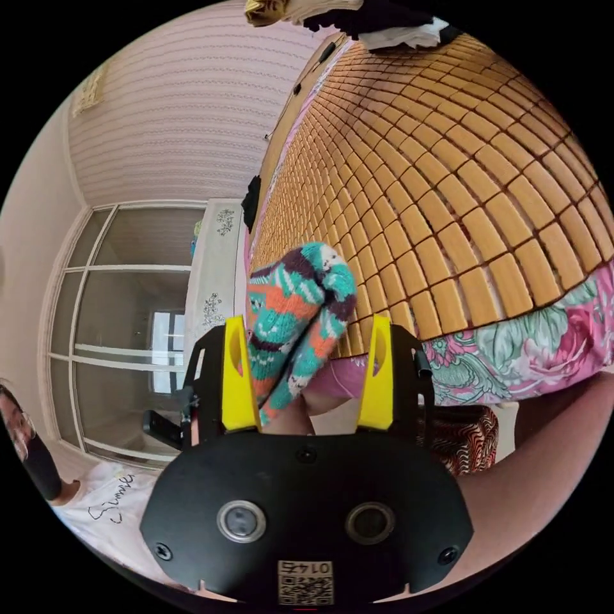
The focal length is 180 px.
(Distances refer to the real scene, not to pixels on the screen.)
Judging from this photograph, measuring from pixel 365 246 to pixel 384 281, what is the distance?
79mm

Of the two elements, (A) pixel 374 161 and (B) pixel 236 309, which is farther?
(B) pixel 236 309

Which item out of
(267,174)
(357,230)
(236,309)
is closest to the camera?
(357,230)

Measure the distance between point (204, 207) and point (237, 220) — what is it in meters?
0.717

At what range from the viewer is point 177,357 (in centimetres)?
159.2

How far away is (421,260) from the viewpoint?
0.635 ft

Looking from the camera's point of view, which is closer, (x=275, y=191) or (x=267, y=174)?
(x=275, y=191)

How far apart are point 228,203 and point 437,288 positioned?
2.767m

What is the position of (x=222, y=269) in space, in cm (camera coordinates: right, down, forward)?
(-93.6, -49.2, 184.1)

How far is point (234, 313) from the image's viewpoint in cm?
175.4

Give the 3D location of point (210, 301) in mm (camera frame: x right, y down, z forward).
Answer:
(-1009, -126, 1713)

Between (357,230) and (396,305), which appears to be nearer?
(396,305)

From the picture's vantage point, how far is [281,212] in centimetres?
74.4

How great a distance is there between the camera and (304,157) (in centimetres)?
53.1

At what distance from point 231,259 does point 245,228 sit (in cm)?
50.7

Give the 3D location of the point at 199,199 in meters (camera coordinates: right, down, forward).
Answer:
(-1.580, -1.693, 2.053)

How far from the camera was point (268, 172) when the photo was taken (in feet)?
4.209

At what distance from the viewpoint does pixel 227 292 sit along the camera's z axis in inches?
70.62

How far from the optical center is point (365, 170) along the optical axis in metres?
0.265

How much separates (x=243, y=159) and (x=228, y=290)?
1683 millimetres

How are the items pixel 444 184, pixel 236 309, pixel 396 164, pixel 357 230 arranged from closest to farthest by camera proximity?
1. pixel 444 184
2. pixel 396 164
3. pixel 357 230
4. pixel 236 309

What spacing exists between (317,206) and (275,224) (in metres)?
0.455

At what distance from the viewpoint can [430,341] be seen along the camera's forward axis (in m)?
0.184
